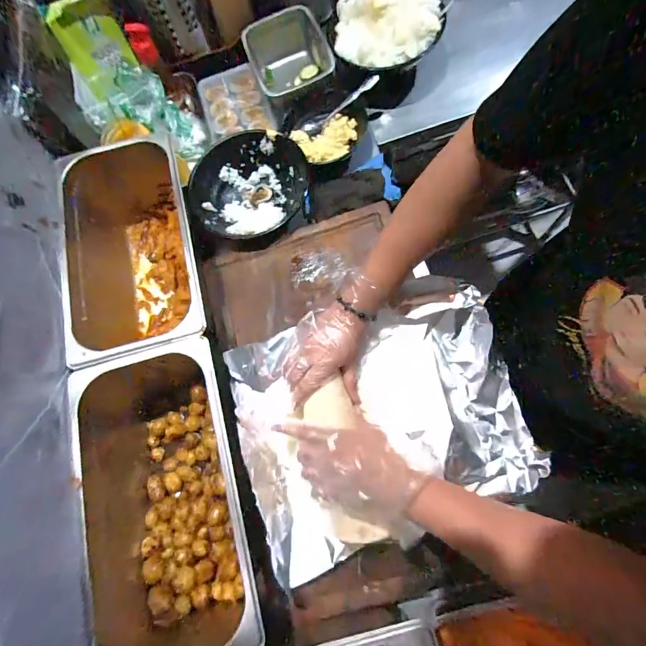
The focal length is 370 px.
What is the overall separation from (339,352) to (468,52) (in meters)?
0.603

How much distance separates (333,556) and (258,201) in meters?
0.531

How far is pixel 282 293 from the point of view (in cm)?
55.6

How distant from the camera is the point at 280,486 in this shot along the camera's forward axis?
1.564 ft

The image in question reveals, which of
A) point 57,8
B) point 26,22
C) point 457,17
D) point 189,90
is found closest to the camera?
point 26,22

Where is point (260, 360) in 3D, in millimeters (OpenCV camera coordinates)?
(-87, 52, 517)

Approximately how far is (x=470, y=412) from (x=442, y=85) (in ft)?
1.859

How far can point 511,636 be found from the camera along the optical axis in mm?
449

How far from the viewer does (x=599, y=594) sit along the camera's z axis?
462 mm

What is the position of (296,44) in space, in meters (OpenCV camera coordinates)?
(-0.050, -0.527, 0.706)

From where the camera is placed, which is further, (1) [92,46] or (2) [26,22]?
(1) [92,46]

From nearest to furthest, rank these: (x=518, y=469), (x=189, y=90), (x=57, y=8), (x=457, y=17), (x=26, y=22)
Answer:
(x=518, y=469), (x=26, y=22), (x=57, y=8), (x=457, y=17), (x=189, y=90)

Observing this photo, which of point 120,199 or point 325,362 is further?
point 120,199

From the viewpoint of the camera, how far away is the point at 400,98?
0.658 m

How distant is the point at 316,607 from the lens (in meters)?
0.425

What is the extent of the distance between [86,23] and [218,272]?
445mm

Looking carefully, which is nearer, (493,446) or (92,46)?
(493,446)

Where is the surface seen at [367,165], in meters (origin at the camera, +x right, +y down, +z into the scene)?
(0.073, -0.261, 0.616)

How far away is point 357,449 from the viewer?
0.403 metres

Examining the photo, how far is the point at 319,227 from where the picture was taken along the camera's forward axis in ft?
1.902

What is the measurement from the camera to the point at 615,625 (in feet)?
1.459

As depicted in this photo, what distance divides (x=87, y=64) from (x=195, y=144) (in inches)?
7.44

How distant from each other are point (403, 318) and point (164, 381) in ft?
1.170
